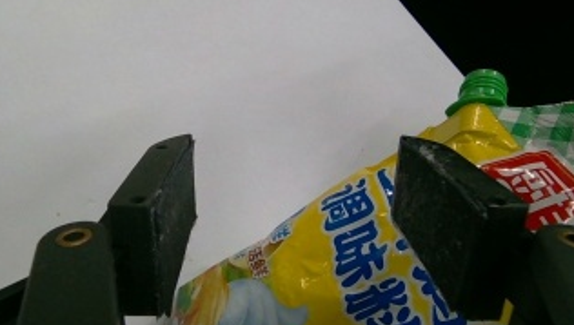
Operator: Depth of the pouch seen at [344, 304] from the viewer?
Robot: 133 millimetres
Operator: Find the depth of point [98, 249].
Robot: 63 millimetres
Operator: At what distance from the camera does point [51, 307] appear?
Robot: 51 millimetres
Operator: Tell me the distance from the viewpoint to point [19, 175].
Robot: 202 millimetres
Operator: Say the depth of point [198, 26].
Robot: 333 millimetres
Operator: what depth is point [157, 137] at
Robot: 261 millimetres
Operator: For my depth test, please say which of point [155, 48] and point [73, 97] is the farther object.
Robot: point [155, 48]
